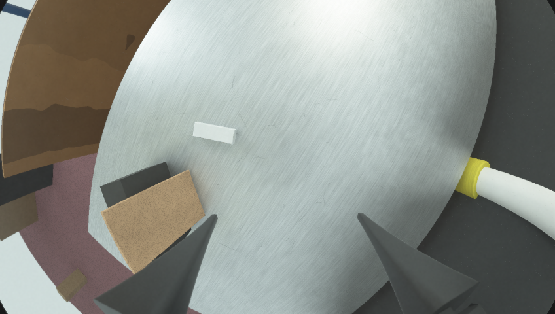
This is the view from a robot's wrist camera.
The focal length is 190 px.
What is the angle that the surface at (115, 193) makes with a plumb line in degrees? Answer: 90
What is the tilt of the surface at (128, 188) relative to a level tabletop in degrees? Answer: 90
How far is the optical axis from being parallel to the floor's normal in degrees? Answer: 10
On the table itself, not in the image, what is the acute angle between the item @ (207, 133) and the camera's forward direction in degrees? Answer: 74
